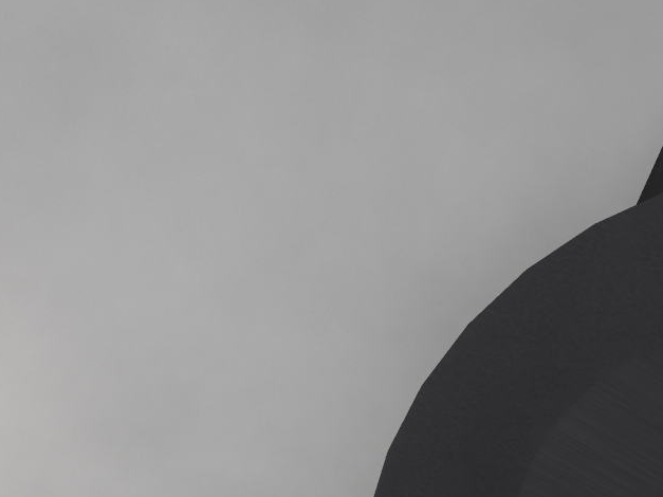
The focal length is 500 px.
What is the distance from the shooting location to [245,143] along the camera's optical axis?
0.16 m

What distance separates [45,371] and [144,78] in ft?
0.33

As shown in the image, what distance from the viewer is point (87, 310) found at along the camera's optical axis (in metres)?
0.16

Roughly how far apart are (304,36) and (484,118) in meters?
0.06

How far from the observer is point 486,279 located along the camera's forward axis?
0.16 m

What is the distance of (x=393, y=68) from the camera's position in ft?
0.51

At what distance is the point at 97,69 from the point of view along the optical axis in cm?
15.2

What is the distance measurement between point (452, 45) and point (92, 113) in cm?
11.2

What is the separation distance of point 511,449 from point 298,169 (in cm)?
11.4

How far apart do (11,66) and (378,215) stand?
0.12 m

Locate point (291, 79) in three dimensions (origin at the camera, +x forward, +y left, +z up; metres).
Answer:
(0.154, 0.012, 0.052)

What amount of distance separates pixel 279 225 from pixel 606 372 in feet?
0.38

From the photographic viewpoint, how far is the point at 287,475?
0.566 feet

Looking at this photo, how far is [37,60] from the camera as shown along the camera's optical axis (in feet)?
0.49

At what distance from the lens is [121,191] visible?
6.18 inches

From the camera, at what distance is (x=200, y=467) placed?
0.562 feet

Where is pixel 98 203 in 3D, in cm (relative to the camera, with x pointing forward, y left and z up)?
(15.7, 7.3, 1.4)

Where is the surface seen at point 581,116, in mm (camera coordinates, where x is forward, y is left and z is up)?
(158, -79, 41)
